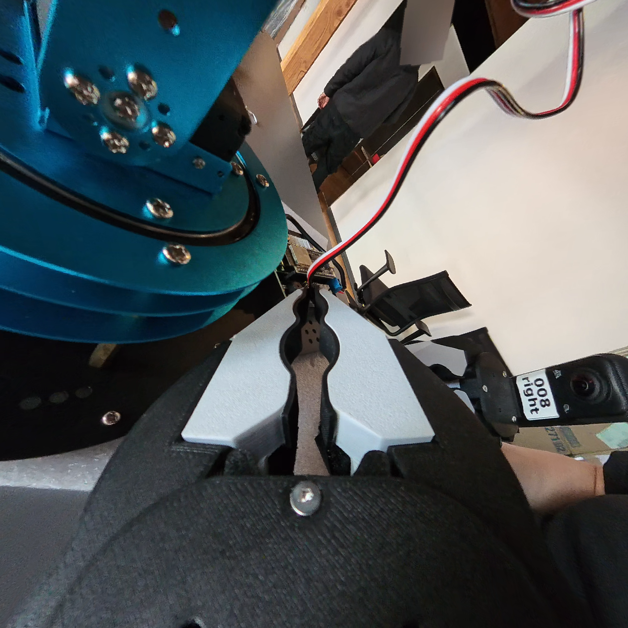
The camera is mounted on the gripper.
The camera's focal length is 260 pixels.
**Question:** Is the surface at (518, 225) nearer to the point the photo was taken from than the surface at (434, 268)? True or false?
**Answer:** true

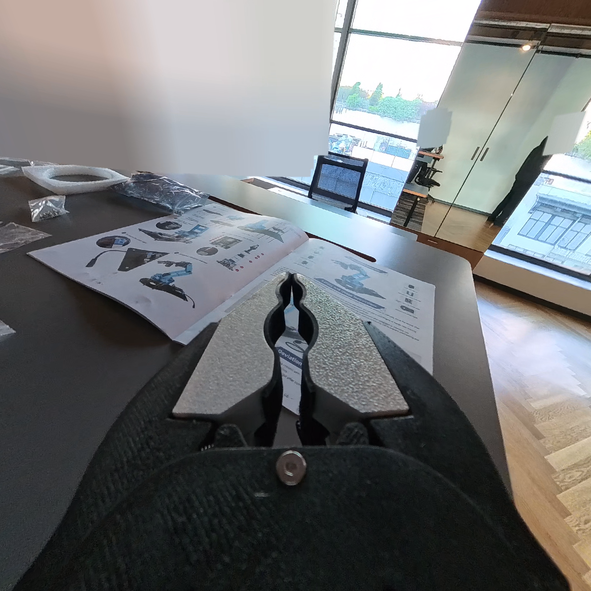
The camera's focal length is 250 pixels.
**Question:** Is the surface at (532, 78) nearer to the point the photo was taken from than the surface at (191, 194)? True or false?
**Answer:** false

